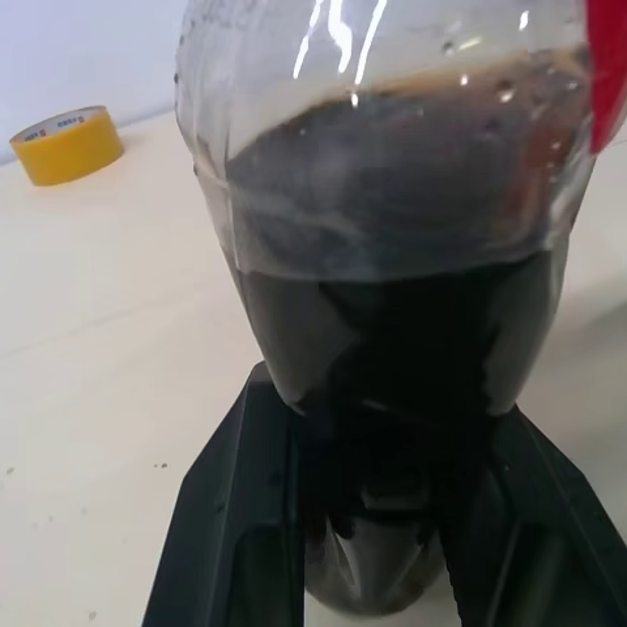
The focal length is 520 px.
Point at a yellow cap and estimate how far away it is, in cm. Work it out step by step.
Pixel: (71, 144)
Endpoints: (24, 165), (114, 126)
Size in the image = √((114 − 24)² + (165 − 126)²) = 98 px
Actual size ≈ 9.1 cm
Depth = focal length × actual size ÷ size in the image = 520 × 9.1 ÷ 98 = 48.3 cm
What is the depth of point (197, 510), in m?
0.062
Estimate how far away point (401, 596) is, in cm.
8.8
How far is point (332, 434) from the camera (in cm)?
6.7
